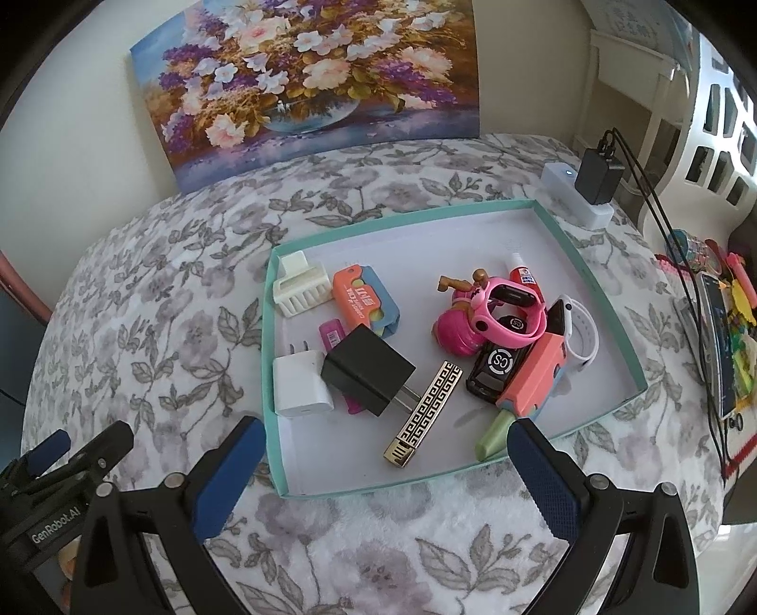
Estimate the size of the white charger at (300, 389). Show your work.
True size ≈ 4.7 cm
Edge pixels: (295, 353), (305, 415)
Apparent size = sqrt((305 - 295)^2 + (415 - 353)^2) = 63 px
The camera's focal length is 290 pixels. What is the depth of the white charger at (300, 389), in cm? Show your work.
Distance = focal length * true size / apparent size = 290 * 4.7 / 63 = 21.6 cm
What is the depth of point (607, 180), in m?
0.228
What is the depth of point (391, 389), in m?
0.184
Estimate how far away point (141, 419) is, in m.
0.229
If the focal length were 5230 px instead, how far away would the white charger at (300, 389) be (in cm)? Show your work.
Distance = focal length * true size / apparent size = 5230 * 4.7 / 63 = 390.2 cm
